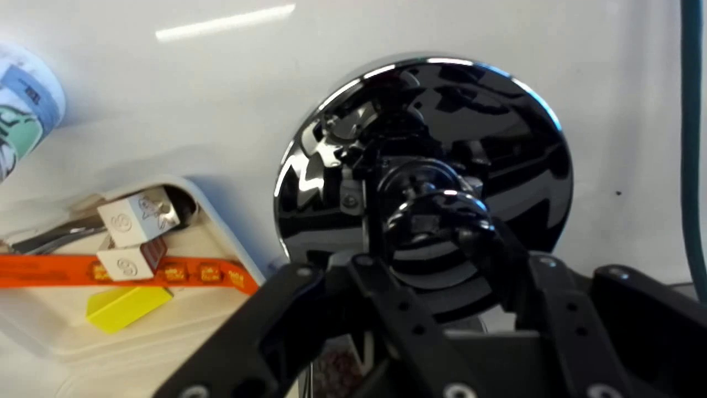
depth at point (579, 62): 23.9 cm
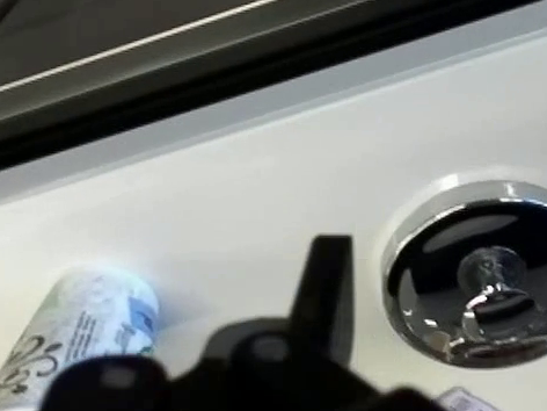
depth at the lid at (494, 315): 47.1 cm
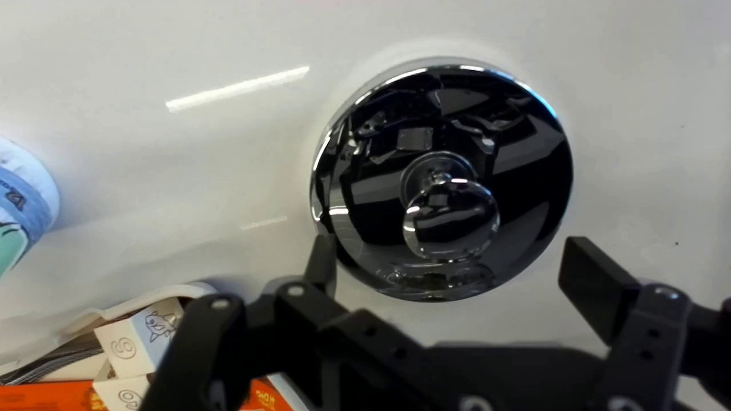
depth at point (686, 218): 22.8 cm
